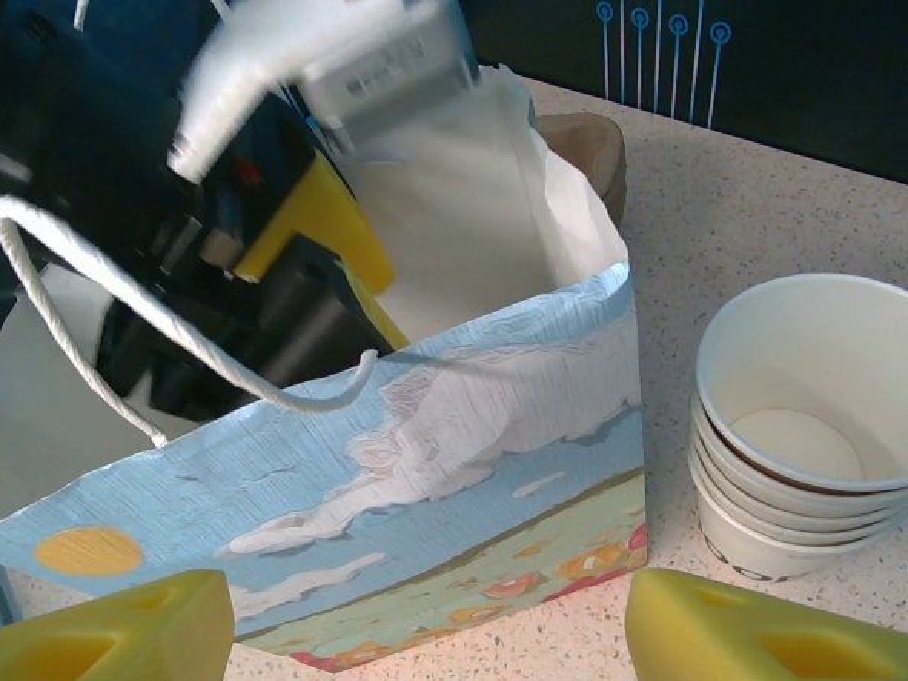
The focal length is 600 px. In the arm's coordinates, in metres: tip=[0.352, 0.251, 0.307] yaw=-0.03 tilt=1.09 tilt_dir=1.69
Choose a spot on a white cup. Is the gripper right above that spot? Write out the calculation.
White cup: at (804, 354)
Spot straight below the gripper: below the image
Error right in the image ≈ 0.127 m
Error up in the image ≈ 0.130 m
Image right, in the arm's axes = (cos(yaw), sin(yaw)) = (cos(-0.03), sin(-0.03)) = (1.000, -0.030)
Image up, in the arm's axes = (-sin(yaw), cos(yaw)) = (0.030, 1.000)
Move = error right · image right + error up · image up = 0.127 · (1.000, -0.030) + 0.130 · (0.030, 1.000) = (0.131, 0.126) m
Goal = tip + move = (0.352, 0.251) + (0.131, 0.126) = (0.483, 0.377) m
Length of the move = √(0.131² + 0.126²) = 0.182 m
Lined up (within 0.02 m)? 0.182 ≥ 0.02, so no
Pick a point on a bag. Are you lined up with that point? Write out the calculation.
Bag: at (469, 492)
Spot straight below the gripper: below the image
Error right in the image ≈ -0.013 m
Error up in the image ≈ 0.065 m
Image right, in the arm's axes = (cos(yaw), sin(yaw)) = (cos(-0.03), sin(-0.03)) = (1.000, -0.030)
Image up, in the arm's axes = (-sin(yaw), cos(yaw)) = (0.030, 1.000)
Move = error right · image right + error up · image up = -0.013 · (1.000, -0.030) + 0.065 · (0.030, 1.000) = (-0.011, 0.065) m
Goal = tip + move = (0.352, 0.251) + (-0.011, 0.065) = (0.341, 0.316) m
Length of the move = √((-0.011)² + 0.065²) = 0.066 m
Lined up (within 0.02 m)? 0.066 ≥ 0.02, so no
